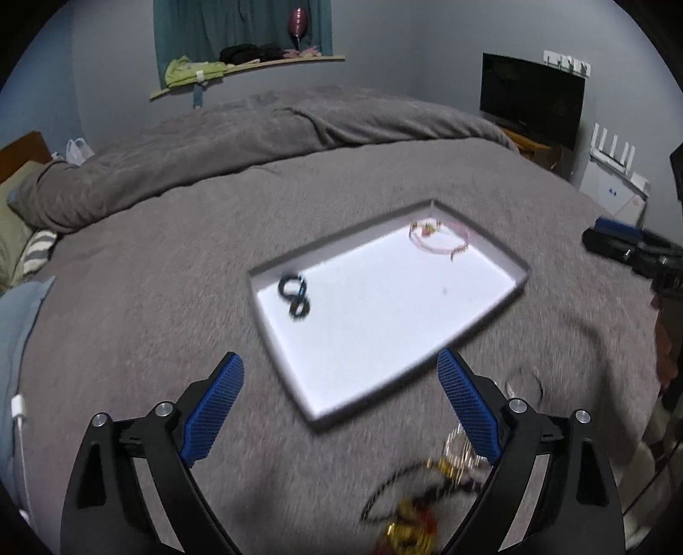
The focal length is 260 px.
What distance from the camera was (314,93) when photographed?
38.97 inches

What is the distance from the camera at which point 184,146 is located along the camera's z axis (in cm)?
57.7

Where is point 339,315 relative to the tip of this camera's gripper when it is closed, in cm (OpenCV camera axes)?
(-0.2, 0.1, 14.8)

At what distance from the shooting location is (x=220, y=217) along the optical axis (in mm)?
445

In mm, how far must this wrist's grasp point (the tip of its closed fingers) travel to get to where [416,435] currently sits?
121

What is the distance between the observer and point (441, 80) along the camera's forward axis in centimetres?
162.2

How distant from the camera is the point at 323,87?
1059 mm

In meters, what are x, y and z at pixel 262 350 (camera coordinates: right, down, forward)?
(-0.081, 0.070, 0.254)

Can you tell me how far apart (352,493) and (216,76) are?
7.547 feet

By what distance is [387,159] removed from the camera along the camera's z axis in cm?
58.7

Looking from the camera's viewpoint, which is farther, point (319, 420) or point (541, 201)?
point (541, 201)

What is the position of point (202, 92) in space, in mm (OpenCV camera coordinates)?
(-1069, -1458, 1408)

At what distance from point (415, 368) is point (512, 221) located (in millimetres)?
351

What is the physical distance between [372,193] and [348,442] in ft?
1.338

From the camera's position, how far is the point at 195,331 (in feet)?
0.885

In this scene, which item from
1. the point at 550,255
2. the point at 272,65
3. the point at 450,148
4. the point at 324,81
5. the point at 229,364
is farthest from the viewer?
the point at 324,81

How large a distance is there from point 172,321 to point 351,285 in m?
0.232

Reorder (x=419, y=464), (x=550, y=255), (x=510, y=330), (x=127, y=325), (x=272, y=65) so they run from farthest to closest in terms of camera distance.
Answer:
(x=272, y=65), (x=550, y=255), (x=127, y=325), (x=510, y=330), (x=419, y=464)

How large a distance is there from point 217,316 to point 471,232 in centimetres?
35.0

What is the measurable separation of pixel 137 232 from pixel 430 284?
581 millimetres

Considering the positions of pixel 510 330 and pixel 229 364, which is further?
pixel 510 330

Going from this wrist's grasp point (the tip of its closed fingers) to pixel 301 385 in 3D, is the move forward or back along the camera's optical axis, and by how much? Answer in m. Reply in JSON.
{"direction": "forward", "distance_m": 0.093}

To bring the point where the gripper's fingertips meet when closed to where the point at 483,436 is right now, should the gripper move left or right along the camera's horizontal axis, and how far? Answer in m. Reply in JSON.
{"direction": "right", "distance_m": 0.046}

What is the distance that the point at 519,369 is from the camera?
0.680 feet

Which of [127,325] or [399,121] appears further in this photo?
[399,121]

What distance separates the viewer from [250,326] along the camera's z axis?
0.905 ft

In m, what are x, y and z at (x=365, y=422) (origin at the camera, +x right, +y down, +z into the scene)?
(0.020, 0.116, 0.196)
